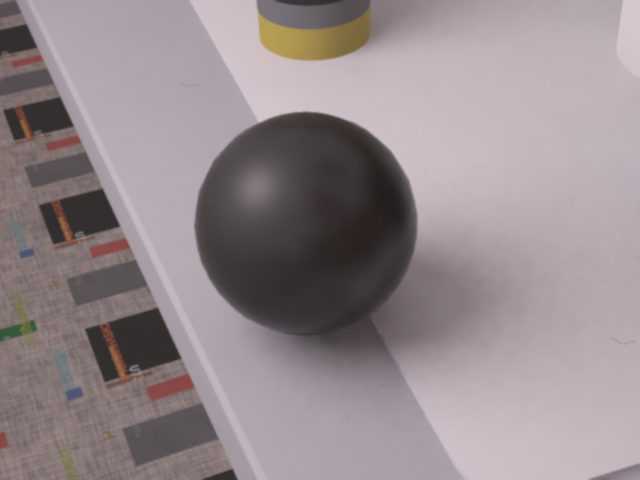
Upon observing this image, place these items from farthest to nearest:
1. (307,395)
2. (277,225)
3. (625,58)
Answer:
(625,58), (307,395), (277,225)

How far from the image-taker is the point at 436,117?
443 mm

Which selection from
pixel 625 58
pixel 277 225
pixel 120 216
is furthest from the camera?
pixel 625 58

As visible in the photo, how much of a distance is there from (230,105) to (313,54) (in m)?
0.05

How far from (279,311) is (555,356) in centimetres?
8.5

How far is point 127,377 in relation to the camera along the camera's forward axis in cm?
121.0

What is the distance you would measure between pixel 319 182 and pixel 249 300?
4.0 cm

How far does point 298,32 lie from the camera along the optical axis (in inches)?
18.71

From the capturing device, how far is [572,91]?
17.89 inches

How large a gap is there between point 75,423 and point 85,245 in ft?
0.99

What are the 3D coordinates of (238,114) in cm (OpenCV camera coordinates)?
(-3.3, -5.1, 45.4)

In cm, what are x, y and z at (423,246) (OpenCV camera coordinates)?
(3.5, 0.2, 37.9)

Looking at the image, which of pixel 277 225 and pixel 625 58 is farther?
pixel 625 58

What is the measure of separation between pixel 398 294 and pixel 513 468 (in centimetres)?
7.8

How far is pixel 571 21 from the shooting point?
1.647 ft

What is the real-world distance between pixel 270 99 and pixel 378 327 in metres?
0.14

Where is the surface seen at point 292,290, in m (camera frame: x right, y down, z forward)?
(-0.008, 0.014, 0.308)

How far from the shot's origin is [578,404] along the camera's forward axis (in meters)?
0.32

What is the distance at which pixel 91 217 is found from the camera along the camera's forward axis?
144.2 cm

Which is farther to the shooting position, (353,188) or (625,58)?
(625,58)

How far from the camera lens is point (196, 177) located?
41.9 centimetres

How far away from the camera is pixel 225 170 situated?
31.6cm
